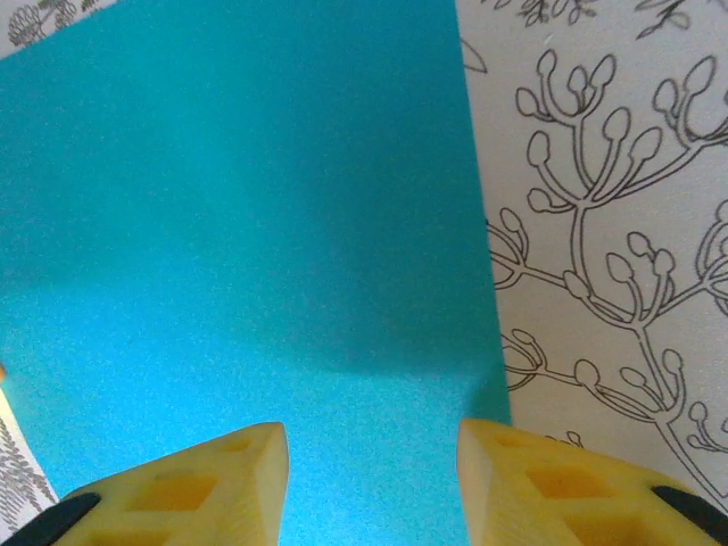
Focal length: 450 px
Tell me how far into the scene the point at (341,21) sits, measured from the camera. A rough figure will do. Reply in plain English. The distance between the camera and the point at (341,21) comes out to 76 mm.
What's the range from the camera to the point at (513,208)? A rough figure will do. Reply in plain English. The camera depth at the point at (513,208) is 77 mm.
Depth to the point at (355,383), please. A rough figure will do. Reply in plain English. The z-distance from the camera to the point at (355,383) is 104 mm.
is the camera less than 230 mm away from the point at (146,94)
Answer yes or no. Yes.
